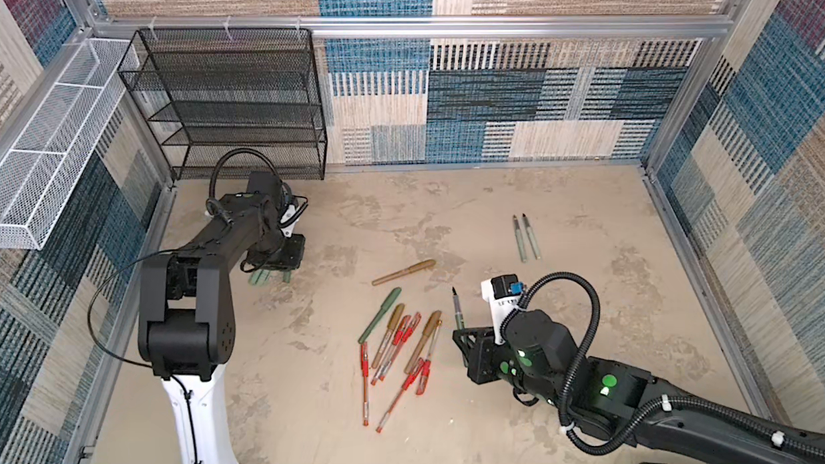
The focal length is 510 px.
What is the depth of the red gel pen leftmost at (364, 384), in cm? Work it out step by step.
Edges: (364, 342), (364, 426)
Actual size ≈ 14.5 cm
Size in the image = 426 − 342 = 84 px
Depth = focal length × actual size / size in the image = 510 × 14.5 / 84 = 88.0 cm
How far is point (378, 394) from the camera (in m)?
0.885
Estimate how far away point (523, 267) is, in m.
1.051
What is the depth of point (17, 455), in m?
0.769
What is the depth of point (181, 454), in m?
0.619
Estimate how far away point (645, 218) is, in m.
1.127
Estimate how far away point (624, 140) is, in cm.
122.1
